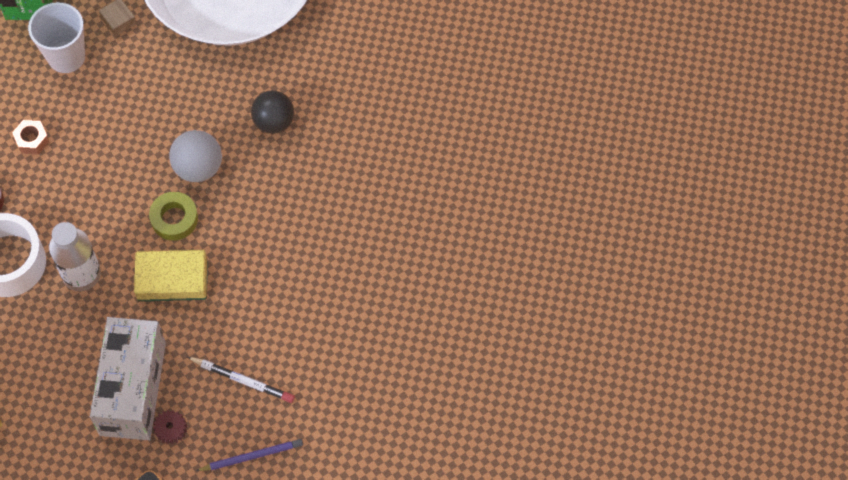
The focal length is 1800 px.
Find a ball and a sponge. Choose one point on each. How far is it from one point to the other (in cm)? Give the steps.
Ball: at (195, 156), depth: about 227.4 cm
Sponge: at (170, 275), depth: about 224.3 cm
Offset across the image: about 15.2 cm
Depth offset = 227.4 - 224.3 = 3.1 cm
Straight-line distance = sqrt(offset across the image^2 + depth offset^2) = sqrt(15.2^2 + 3.1^2) = 15.5 cm
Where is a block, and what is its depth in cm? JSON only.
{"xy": [117, 17], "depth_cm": 240.6}
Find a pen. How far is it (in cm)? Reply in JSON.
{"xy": [252, 455], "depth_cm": 217.0}
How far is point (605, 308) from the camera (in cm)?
226.0
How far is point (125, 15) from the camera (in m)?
2.407
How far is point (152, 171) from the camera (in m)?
2.335
